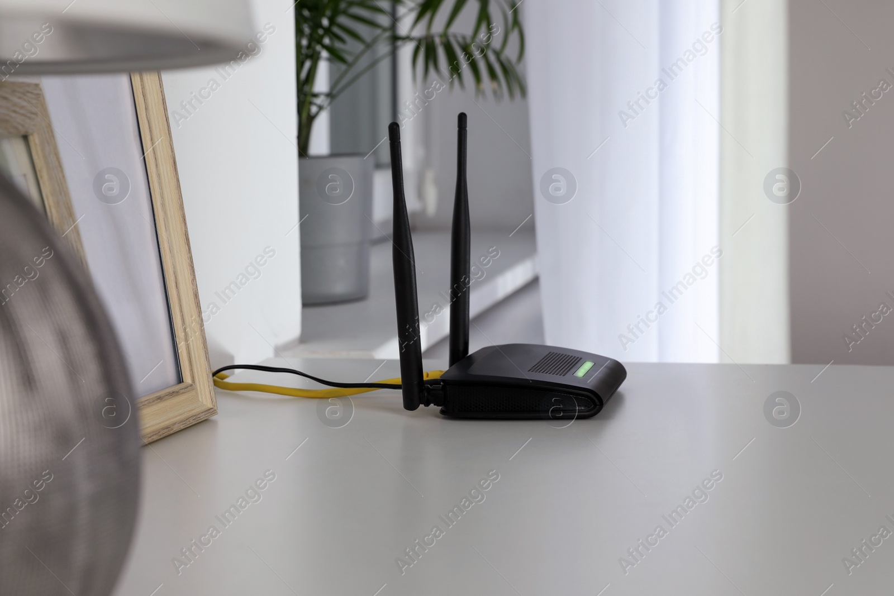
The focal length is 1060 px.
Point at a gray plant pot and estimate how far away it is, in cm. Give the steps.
Position in the image: (335, 227)
Opposite edges: (332, 302), (337, 156)
Apparent size = sqrt((337 - 332)**2 + (302 - 156)**2) = 146 px
Physical size ~ 15.4 cm
Depth = focal length * physical size / apparent size = 1060 * 15.4 / 146 = 111.8 cm
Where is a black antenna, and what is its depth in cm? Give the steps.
Position in the image: (404, 283)
Opposite edges: (393, 122), (412, 409)
Apparent size = sqrt((412 - 393)**2 + (409 - 122)**2) = 288 px
Physical size ~ 17.4 cm
Depth = focal length * physical size / apparent size = 1060 * 17.4 / 288 = 64.0 cm
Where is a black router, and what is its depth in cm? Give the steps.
Position in the image: (490, 366)
Opposite edges: (388, 127), (546, 416)
Apparent size = sqrt((546 - 388)**2 + (416 - 127)**2) = 329 px
Physical size ~ 20.3 cm
Depth = focal length * physical size / apparent size = 1060 * 20.3 / 329 = 65.4 cm
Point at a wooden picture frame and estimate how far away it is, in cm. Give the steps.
Position in the image: (176, 273)
Opposite edges: (152, 72), (184, 426)
Apparent size = sqrt((184 - 152)**2 + (426 - 72)**2) = 355 px
Physical size ~ 22.1 cm
Depth = focal length * physical size / apparent size = 1060 * 22.1 / 355 = 66.0 cm
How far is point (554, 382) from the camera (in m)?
0.65
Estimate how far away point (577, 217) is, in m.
1.12
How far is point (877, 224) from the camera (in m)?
1.28
